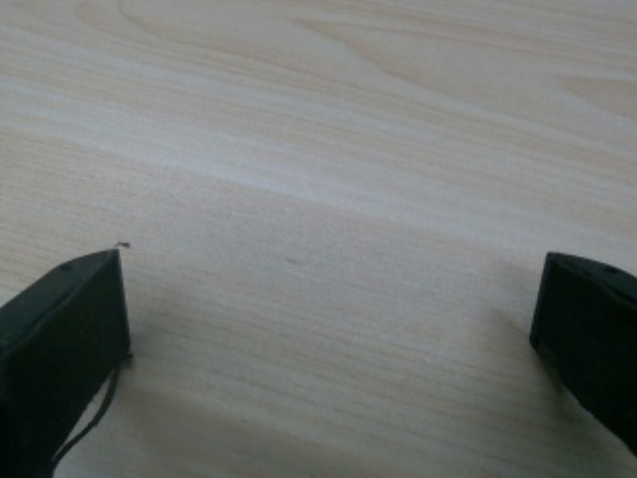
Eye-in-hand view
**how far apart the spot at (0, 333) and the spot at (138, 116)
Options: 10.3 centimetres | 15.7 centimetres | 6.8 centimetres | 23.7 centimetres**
10.3 centimetres

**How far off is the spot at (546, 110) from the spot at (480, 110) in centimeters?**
2.3 centimetres

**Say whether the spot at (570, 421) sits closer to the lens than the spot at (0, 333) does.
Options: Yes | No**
No

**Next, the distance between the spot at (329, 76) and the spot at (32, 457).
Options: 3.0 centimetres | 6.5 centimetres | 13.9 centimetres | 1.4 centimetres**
13.9 centimetres

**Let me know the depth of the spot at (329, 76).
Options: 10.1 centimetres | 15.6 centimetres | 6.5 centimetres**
15.6 centimetres

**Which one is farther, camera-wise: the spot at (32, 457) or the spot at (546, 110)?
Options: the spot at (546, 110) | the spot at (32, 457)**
the spot at (546, 110)

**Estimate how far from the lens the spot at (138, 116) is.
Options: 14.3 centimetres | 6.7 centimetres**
14.3 centimetres

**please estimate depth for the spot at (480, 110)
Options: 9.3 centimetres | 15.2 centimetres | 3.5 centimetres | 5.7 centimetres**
15.2 centimetres

